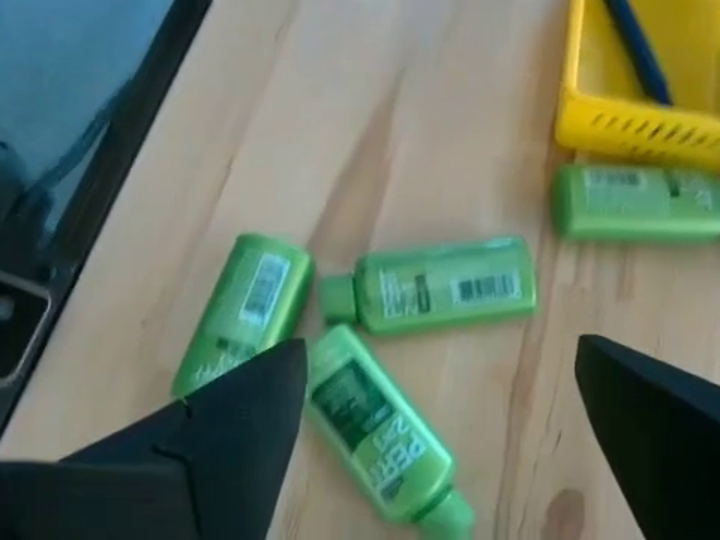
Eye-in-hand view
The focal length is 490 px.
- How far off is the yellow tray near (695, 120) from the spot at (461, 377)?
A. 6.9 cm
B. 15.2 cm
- B
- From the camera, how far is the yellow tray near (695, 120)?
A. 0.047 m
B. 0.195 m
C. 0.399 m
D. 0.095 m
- B
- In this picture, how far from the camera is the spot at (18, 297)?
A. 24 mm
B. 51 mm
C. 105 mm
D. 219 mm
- D
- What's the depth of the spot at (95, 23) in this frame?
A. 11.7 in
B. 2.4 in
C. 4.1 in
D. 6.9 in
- A
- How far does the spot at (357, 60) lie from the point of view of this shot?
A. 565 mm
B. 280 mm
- B
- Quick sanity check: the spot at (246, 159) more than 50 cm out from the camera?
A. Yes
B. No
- B
